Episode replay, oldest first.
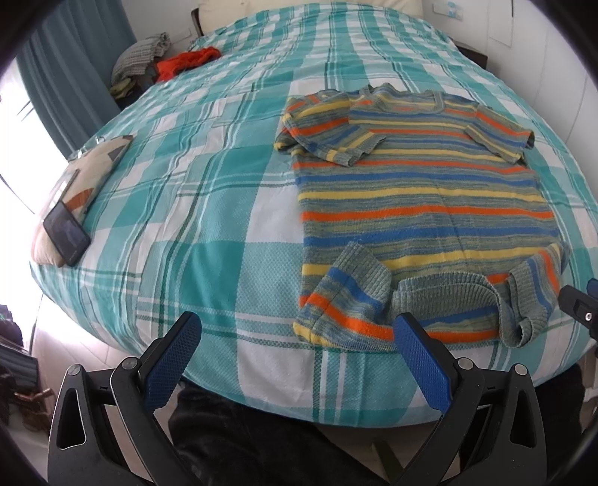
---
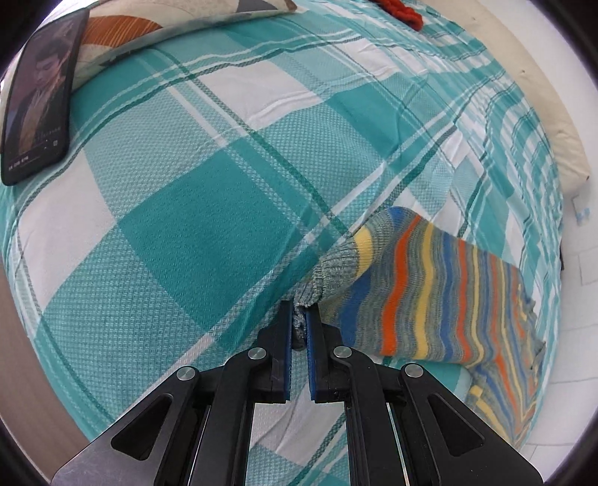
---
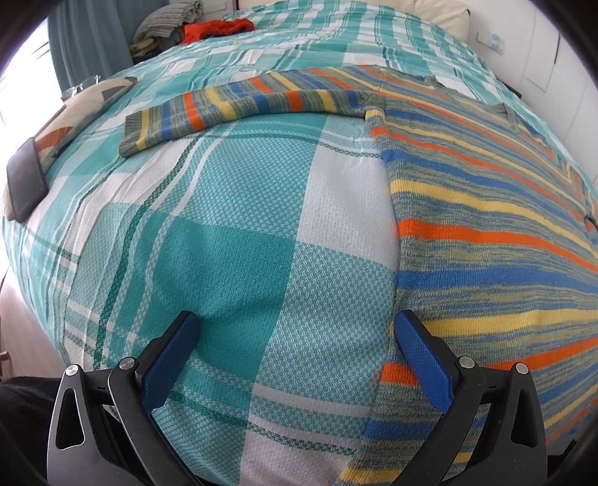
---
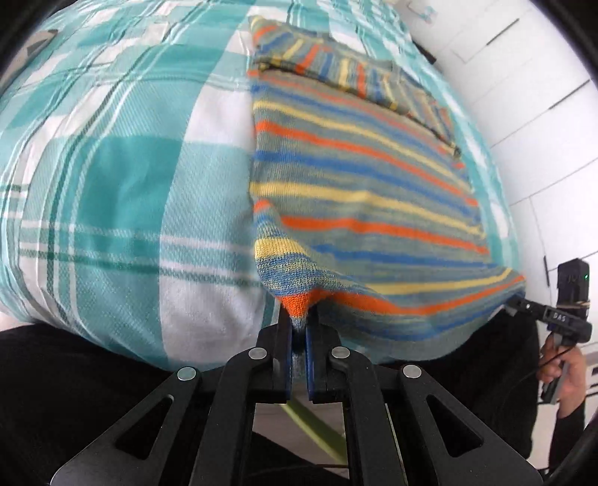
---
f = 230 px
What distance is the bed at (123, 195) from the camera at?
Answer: 12.0 centimeters.
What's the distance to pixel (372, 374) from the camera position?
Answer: 6.5 centimeters.
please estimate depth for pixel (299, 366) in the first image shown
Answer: 18.5 centimeters.
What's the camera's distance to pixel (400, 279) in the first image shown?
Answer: 18.0 centimeters.
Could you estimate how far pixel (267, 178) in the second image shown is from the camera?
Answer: 12.6 centimeters.
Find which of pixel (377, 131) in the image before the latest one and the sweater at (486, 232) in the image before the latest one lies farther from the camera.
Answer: Pixel (377, 131) in the image before the latest one.
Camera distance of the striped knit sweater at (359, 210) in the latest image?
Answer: 17.9 centimeters.
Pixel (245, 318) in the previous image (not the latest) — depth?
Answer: 9.1 centimeters.
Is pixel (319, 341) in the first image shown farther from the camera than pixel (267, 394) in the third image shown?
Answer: Yes.
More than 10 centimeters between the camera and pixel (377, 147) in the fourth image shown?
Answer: Yes.
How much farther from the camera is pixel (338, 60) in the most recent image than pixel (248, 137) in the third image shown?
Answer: 10.9 centimeters.
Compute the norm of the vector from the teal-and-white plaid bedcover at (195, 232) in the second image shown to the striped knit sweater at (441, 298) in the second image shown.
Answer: 16.3 centimeters.
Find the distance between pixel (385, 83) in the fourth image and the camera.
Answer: 28.9 centimeters.
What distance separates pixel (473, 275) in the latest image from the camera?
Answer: 23.0 centimeters.
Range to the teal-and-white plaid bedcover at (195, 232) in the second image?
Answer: 10.5 centimeters.
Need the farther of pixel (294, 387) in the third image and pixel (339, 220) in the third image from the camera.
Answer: Pixel (339, 220) in the third image.
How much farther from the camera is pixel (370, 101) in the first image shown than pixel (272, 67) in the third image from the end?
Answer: 17.5 centimeters.
